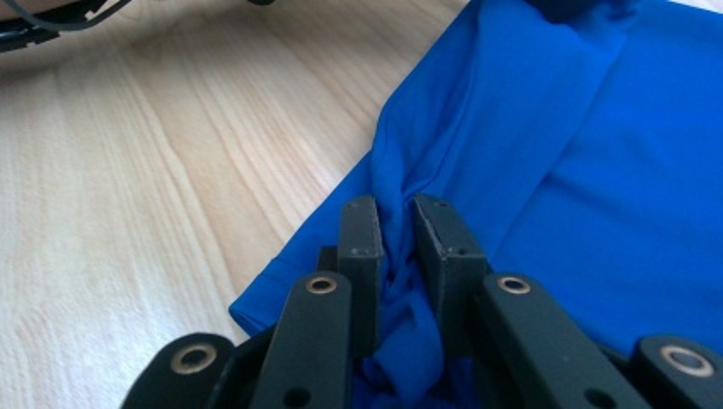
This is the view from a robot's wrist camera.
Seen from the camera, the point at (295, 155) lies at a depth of 143 millimeters.
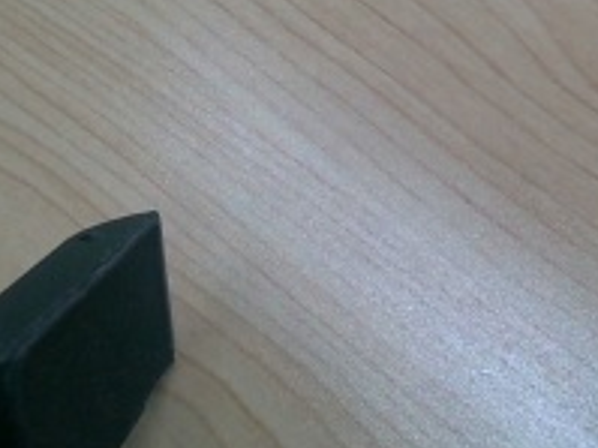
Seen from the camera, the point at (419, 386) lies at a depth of 98 millimeters.
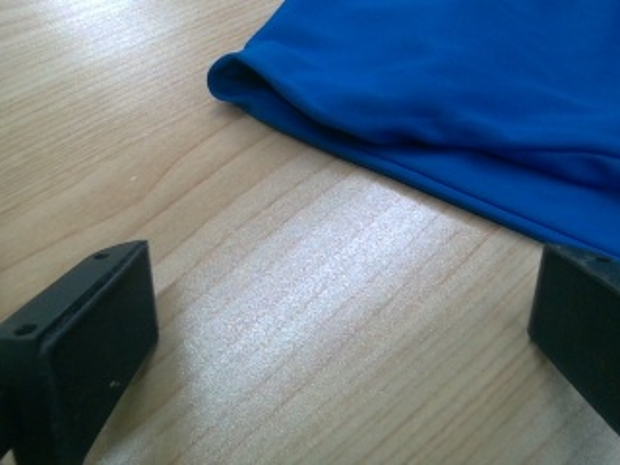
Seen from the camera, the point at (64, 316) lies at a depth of 61 millimeters.
